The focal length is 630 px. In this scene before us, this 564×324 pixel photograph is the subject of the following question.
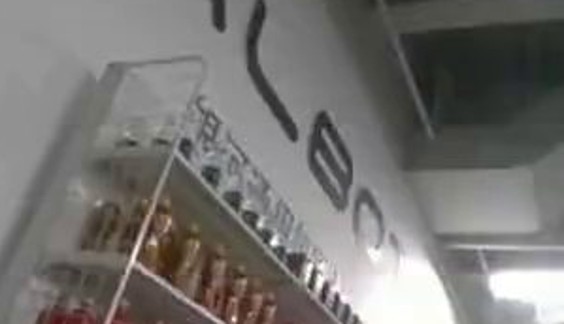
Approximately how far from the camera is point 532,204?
4743 millimetres

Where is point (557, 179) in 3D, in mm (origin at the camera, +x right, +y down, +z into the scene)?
(2154, 133, 4667)

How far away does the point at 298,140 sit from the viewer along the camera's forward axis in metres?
3.408

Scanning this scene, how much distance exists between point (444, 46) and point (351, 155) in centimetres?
139.9

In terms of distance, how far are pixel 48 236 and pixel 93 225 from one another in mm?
120

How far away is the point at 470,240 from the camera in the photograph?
549.9 centimetres

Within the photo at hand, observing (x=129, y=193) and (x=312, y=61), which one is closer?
(x=129, y=193)

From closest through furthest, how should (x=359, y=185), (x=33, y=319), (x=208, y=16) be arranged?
(x=33, y=319) → (x=208, y=16) → (x=359, y=185)

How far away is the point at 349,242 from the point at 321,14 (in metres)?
1.402

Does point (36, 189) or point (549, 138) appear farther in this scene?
point (549, 138)

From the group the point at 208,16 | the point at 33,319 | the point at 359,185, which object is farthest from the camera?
the point at 359,185

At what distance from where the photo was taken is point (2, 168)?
1.818 meters

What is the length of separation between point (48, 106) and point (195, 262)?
2.096 feet

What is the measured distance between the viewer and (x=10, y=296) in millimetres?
1720

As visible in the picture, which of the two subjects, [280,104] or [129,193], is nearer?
[129,193]

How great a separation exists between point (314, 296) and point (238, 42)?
3.973 feet

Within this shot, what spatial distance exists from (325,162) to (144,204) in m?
1.988

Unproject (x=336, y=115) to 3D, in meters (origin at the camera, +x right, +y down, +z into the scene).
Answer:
(0.347, -0.281, 3.882)

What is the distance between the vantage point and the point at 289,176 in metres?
3.292

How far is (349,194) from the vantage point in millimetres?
3968

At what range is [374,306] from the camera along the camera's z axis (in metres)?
4.242

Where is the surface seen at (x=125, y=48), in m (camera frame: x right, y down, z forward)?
(-0.533, -0.391, 2.289)

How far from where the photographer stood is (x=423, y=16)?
13.349 ft
